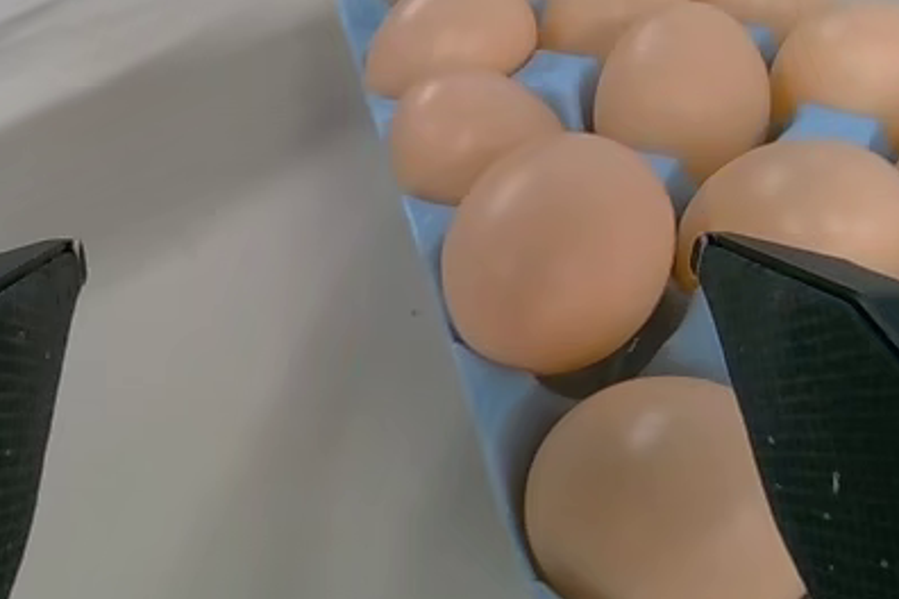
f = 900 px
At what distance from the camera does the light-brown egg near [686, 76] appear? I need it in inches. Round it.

Approximately 8 inches.

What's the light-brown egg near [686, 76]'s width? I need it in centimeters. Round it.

Approximately 4 centimeters.

